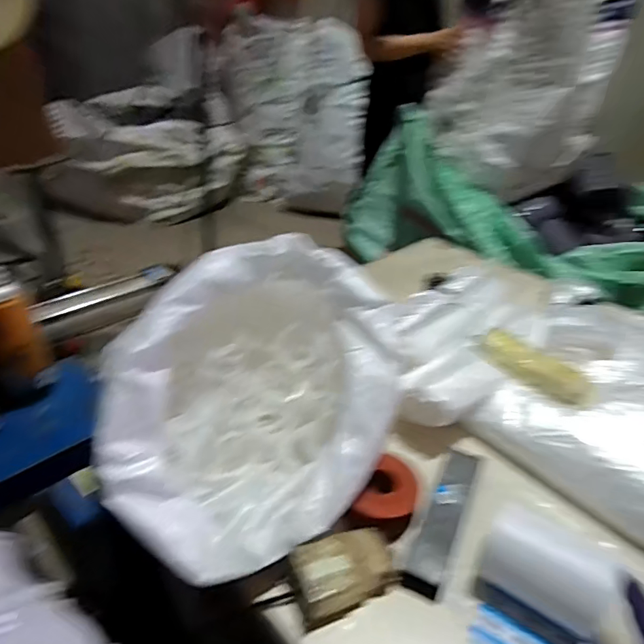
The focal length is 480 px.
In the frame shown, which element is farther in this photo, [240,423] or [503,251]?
[503,251]

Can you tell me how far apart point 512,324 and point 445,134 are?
90.9 cm

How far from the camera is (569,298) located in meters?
0.939

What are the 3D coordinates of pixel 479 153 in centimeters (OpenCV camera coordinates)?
(49.1, -52.6, 148.2)

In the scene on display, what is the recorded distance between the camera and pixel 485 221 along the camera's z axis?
4.591 feet

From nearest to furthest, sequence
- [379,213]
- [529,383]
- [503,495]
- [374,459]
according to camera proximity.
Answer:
[374,459] < [503,495] < [529,383] < [379,213]

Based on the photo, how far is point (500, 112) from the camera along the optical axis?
4.847 ft

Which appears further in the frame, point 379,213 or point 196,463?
point 379,213

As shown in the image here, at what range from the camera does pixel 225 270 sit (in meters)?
0.604

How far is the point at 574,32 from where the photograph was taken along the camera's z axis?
131.8 centimetres

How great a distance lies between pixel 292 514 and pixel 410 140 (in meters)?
1.259

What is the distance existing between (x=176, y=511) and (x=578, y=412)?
526 millimetres

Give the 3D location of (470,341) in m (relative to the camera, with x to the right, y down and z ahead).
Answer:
(0.246, 0.032, 0.790)

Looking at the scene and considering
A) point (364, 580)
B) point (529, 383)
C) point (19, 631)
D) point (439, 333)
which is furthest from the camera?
point (439, 333)

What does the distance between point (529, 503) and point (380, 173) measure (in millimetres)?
1212

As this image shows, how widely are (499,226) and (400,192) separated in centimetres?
32.4

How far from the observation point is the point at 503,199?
149.7 centimetres

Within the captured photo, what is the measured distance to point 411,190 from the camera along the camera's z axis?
4.866 ft

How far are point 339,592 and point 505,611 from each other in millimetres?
188

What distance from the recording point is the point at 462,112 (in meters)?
1.554

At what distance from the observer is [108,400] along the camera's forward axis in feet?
1.664

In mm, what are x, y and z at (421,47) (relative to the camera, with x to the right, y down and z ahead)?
(347, -960, 1661)

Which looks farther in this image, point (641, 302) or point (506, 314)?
point (641, 302)
